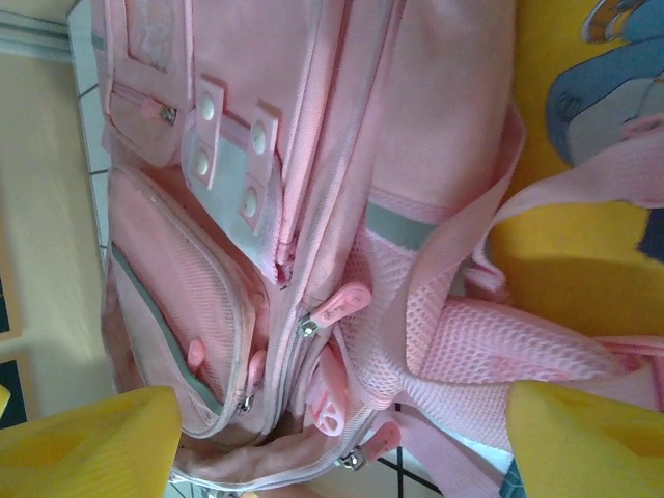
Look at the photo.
> Does nudging the zip slider near column 351, row 298 on its left side, as the camera sees it, move it farther or closer, relative to the strap near column 626, row 171?
closer
> Which side of the strap near column 626, row 171, left or right as the camera sees it, would you poke so that it slides farther from the zip slider near column 351, row 298?
left
> With scissors working down from the picture's top, which of the strap near column 626, row 171 or the zip slider near column 351, row 298 do they reach first?
the strap
> If the zip slider near column 351, row 298 were perfectly sharp in this shot, would any blur on the strap near column 626, row 171 come from it being behind the focus or in front of the focus?
in front of the focus
> If a fog effect that thickens with distance were added to this image, which of the zip slider near column 351, row 298 or the strap near column 626, row 171 would look more washed out?
the zip slider
> A scan reads the image's pixels row by row starting from the bottom. Which does it reach first, the zip slider near column 351, row 298 or the strap near column 626, row 171?
the zip slider
